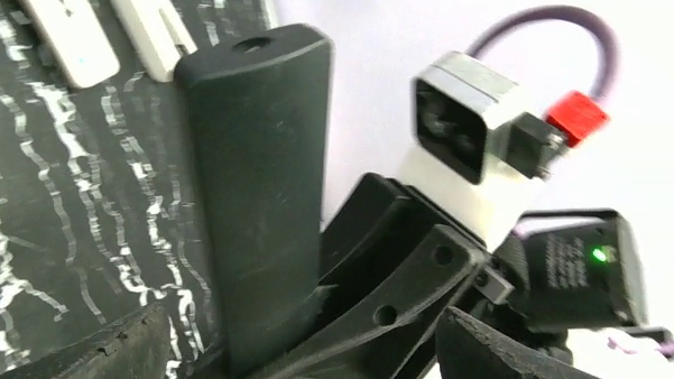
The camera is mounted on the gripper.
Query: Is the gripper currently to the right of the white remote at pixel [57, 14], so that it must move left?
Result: yes
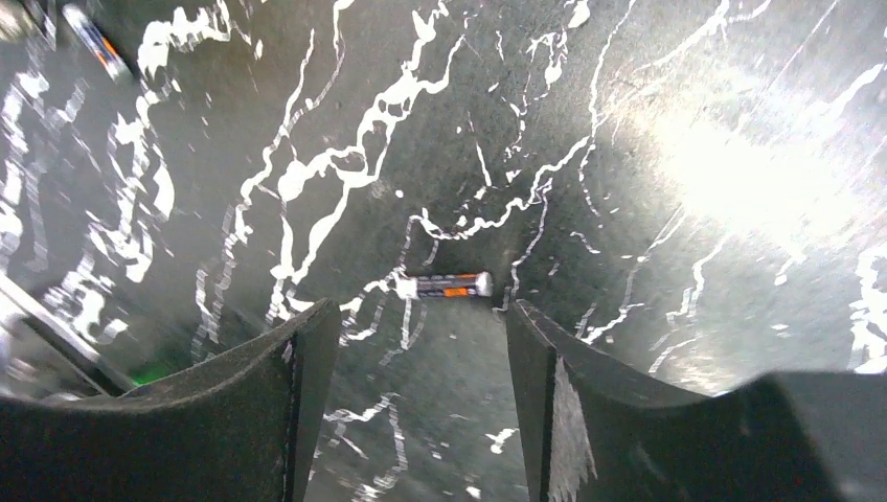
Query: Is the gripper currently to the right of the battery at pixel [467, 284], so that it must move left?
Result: no
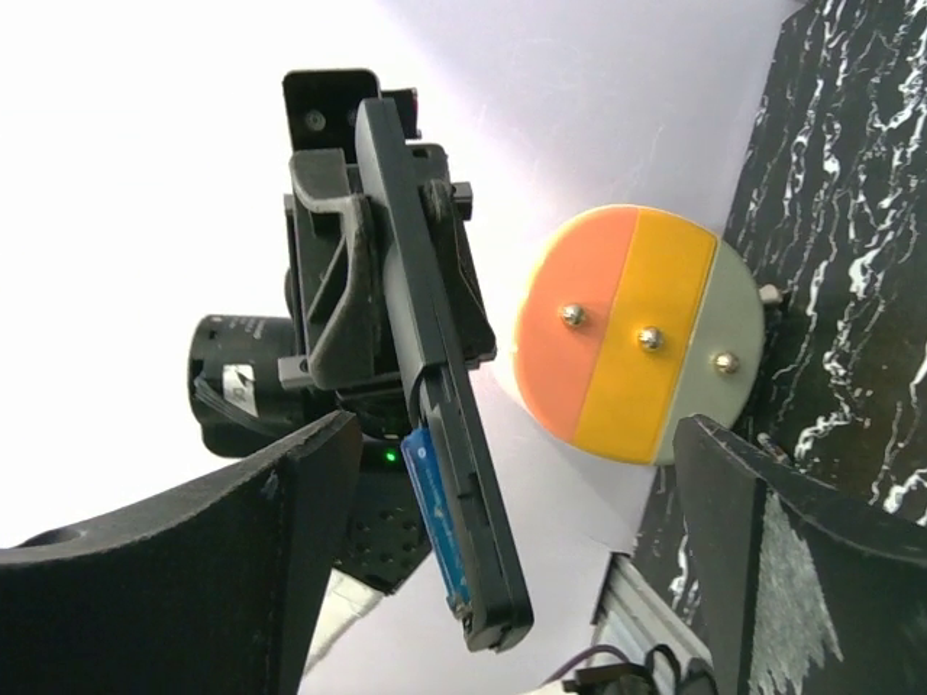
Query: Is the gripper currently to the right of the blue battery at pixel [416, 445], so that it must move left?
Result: yes
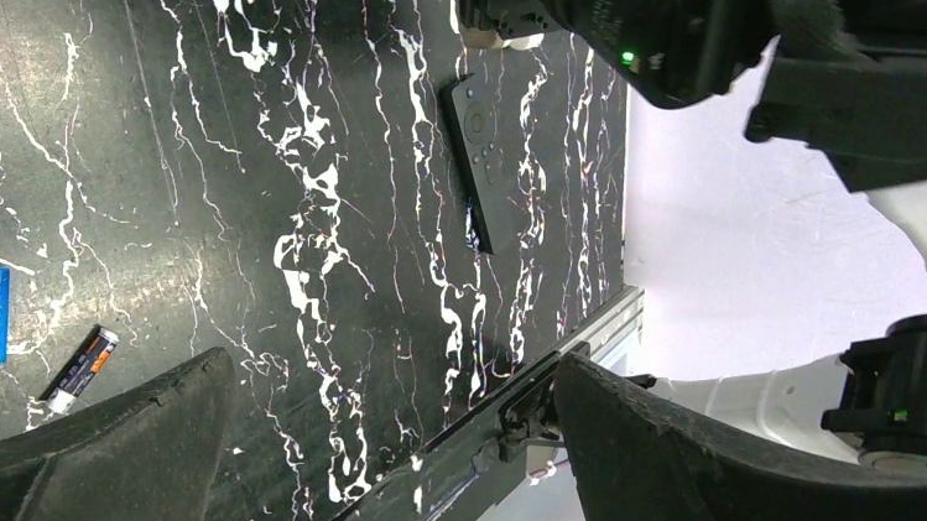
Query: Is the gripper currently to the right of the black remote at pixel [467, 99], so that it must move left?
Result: no
